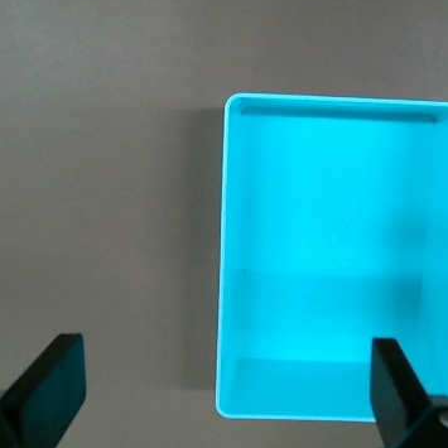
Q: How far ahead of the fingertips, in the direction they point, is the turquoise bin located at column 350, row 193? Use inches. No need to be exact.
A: About 16 inches
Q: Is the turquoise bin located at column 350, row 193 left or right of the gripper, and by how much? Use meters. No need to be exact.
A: 0.11 meters right
